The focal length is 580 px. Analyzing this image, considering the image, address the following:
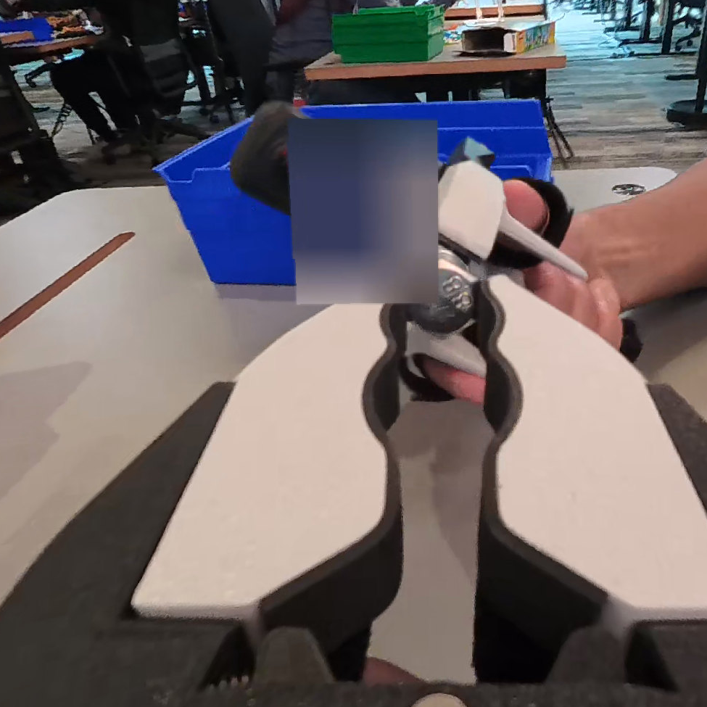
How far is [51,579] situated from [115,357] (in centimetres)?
39.0

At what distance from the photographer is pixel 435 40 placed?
166.8cm

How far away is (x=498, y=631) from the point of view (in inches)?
8.81

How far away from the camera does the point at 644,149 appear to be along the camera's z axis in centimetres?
293.0

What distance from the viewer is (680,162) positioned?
269.4cm

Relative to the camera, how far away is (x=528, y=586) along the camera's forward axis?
0.068 m

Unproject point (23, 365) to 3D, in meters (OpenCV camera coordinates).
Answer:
(-0.220, 0.006, 0.452)

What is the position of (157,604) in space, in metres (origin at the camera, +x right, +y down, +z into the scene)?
(-0.020, 0.027, 0.069)

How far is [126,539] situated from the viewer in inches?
3.00

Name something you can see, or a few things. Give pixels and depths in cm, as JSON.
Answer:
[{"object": "grey table", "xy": [68, 354], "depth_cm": 45.7}]

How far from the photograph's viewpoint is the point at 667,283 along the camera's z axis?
361 millimetres

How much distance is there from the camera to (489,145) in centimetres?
55.8
